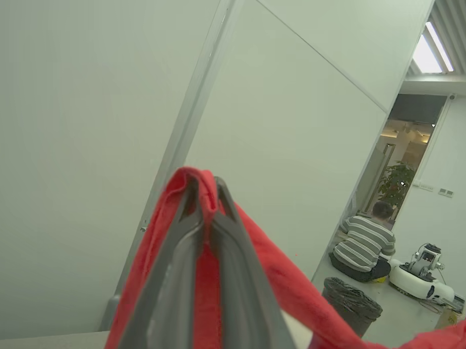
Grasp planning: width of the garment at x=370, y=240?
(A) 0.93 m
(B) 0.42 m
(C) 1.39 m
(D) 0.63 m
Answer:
D
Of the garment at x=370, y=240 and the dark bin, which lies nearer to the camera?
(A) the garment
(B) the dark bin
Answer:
B
